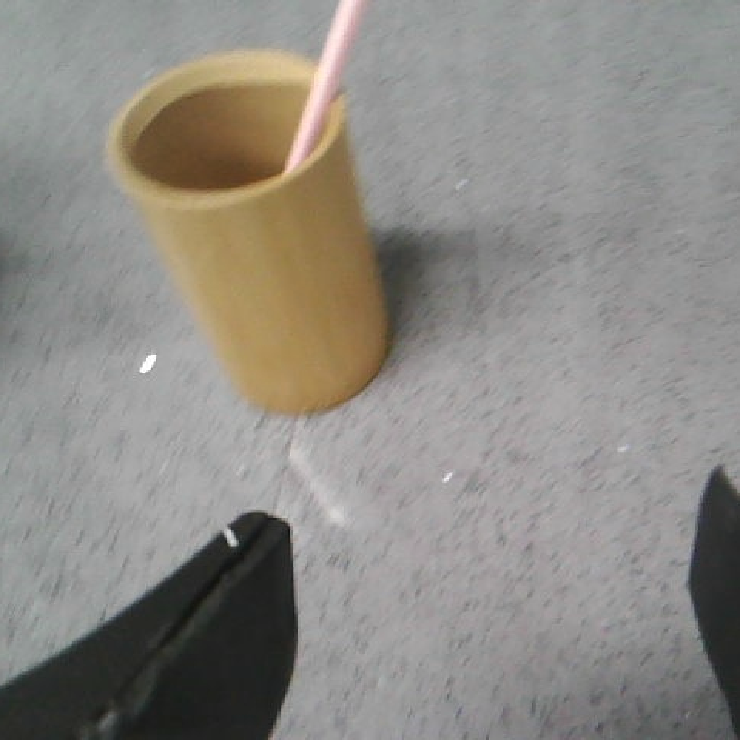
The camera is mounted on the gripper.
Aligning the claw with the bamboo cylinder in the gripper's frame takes 3.0 in to the left and 0.2 in up.
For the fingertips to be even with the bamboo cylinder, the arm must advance 6.5 in.
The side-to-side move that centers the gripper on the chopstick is 2.1 in to the left.
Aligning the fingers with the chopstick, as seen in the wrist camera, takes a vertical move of 2.5 in up.
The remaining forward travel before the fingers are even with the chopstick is 7.1 in.
